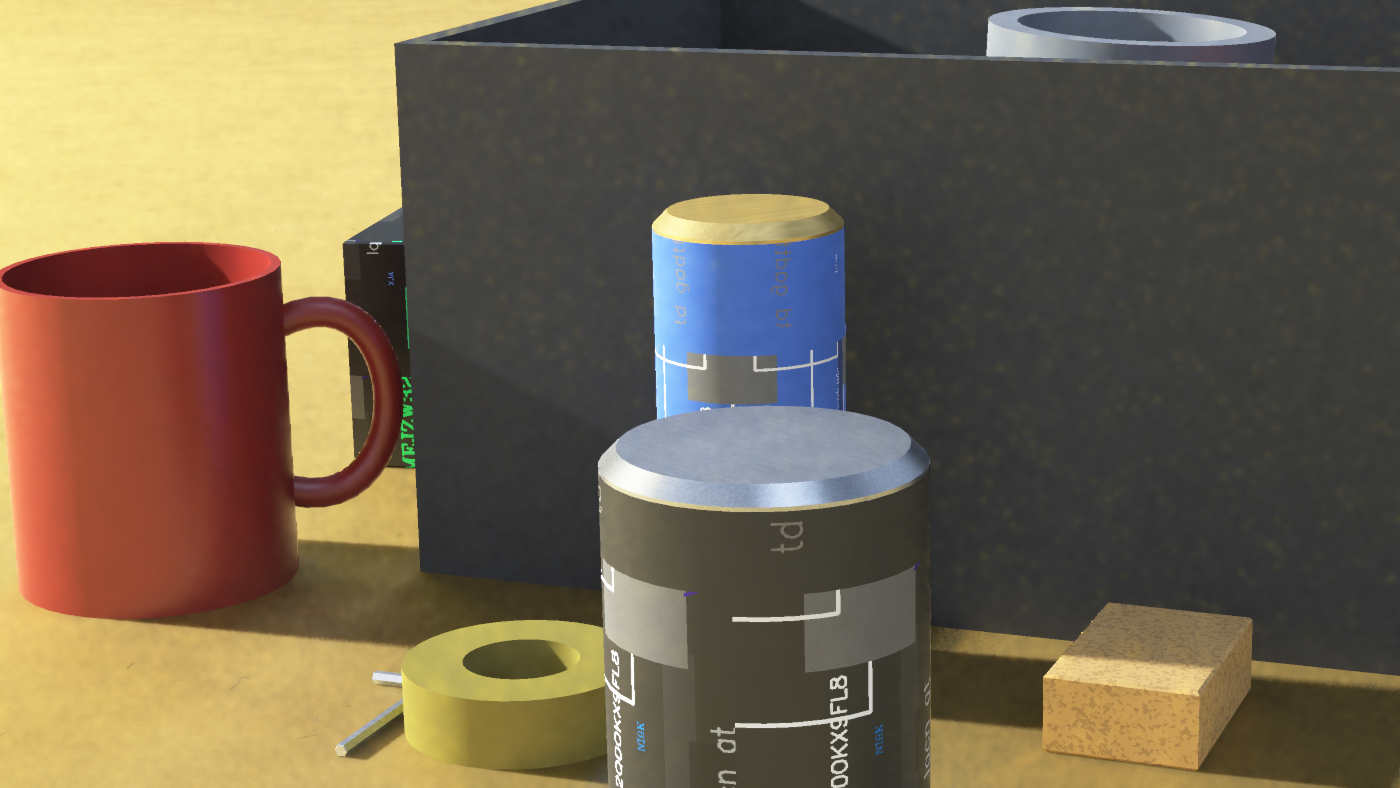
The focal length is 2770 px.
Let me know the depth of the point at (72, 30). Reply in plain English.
239cm or so.

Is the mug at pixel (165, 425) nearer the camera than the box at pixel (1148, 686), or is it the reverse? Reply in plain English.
The box is nearer the lens.

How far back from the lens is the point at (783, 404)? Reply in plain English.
Maybe 75cm.

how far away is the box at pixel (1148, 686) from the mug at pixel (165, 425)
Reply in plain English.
My estimate is 31cm.

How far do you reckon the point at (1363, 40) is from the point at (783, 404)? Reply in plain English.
It's about 34cm.

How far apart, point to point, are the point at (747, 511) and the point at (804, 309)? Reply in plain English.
About 17cm, straight-line.

